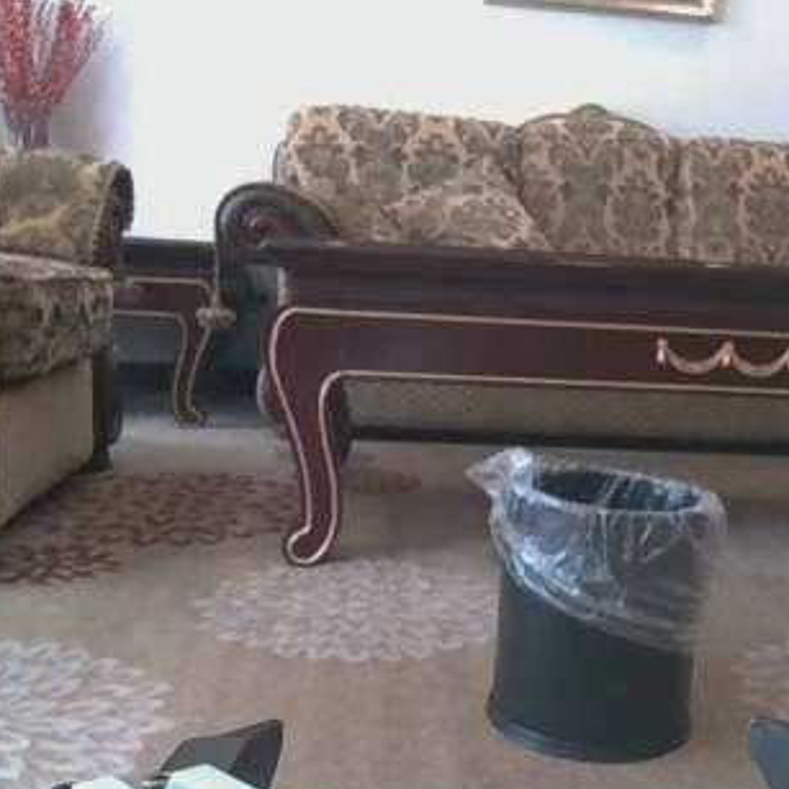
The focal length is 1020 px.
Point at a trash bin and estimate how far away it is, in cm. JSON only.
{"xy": [607, 551], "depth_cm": 97.7}
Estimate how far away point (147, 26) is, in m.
3.308
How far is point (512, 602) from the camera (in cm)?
104.9
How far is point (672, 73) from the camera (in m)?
3.516
